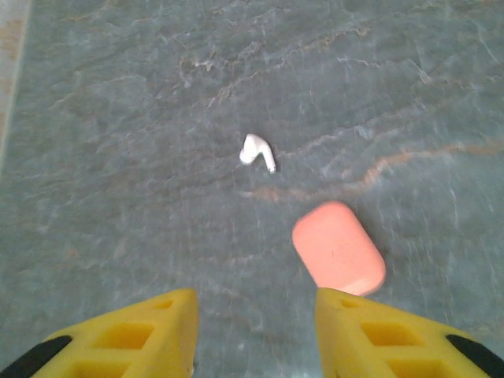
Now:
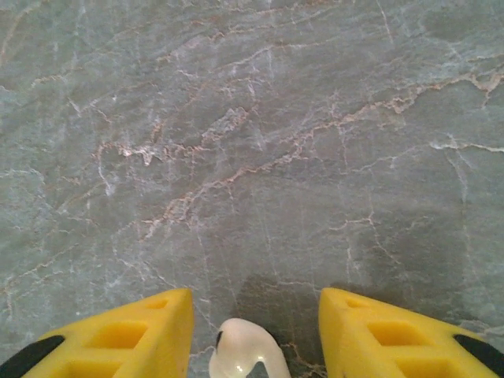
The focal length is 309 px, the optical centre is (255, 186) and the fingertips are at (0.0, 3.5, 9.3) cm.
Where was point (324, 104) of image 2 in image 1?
[296, 40]
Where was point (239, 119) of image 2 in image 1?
[256, 46]
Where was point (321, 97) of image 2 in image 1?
[295, 36]
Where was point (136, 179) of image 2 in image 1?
[202, 78]
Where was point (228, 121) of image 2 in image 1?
[251, 48]
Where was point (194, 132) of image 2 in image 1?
[233, 53]
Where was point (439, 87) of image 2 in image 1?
[345, 33]
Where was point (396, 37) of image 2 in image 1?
[331, 8]
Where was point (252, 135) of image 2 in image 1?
[262, 54]
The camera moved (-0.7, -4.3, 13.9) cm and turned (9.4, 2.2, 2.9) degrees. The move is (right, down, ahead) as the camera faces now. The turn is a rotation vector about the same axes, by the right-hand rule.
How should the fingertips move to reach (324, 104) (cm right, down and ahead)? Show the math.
Match in image 1: (296, 40)
Lens distortion: small
Corrected for the turn = (296, 40) rotated by (-9.4, -2.2, -2.9) degrees = (276, 97)
Shift in x = 276 - 324 = -48 px
Pixels from centre = 276 - 255 = 21 px
Depth = (focal length · move right - pixels from centre · move ahead) / shift = (309 · (-0.7) - 21 · 13.9) / (-48) = (-216.3 - 291.9) / (-48) = -508.2 / (-48) = 10.6 cm
Right of the camera = (x - centre x) · depth / focal length = (324 - 255) · 10.6 / 309 = 2.4 cm
Down from the camera = (y - centre y) · depth / focal length = (104 - 186) · 10.6 / 309 = -2.8 cm
Offset = (right, down, depth) - fingertips = (2.4, -2.8, 10.6) - (0.0, 3.5, 9.3) = (2.4, -6.3, 1.3) cm
Would closing now pinch that exact spot? no
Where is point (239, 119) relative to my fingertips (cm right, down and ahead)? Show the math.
Match in image 1: (256, 46)
Lens distortion: small
Corrected for the turn = (256, 46) rotated by (-9.4, -2.2, -2.9) degrees = (239, 104)
Shift in y = 104 - 119 = -15 px
Pixels from centre = 104 - 186 = -82 px
Depth = (focal length · move down - pixels from centre · move ahead) / shift = (309 · (-4.3) - (-82) · 13.9) / (-15) = (-1328.7 - (-1139.8)) / (-15) = -188.9 / (-15) = 12.6 cm
Right of the camera = (x - centre x) · depth / focal length = (239 - 255) · 12.6 / 309 = -0.7 cm
Down from the camera = (y - centre y) · depth / focal length = (119 - 186) · 12.6 / 309 = -2.7 cm
Offset = (right, down, depth) - fingertips = (-0.7, -2.7, 12.6) - (0.0, 3.5, 9.3) = (-0.7, -6.2, 3.3) cm
Would closing now pinch that exact spot? no
